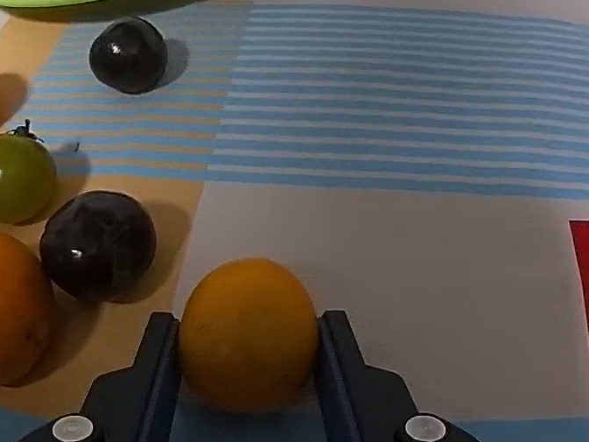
Must the dark fruit at (100, 242) go left or right to be in the horizontal centre of the picture?
[1] left [2] right
2
Does the dark fruit at (100, 242) measure narrower than 5cm?
[1] No [2] Yes
2
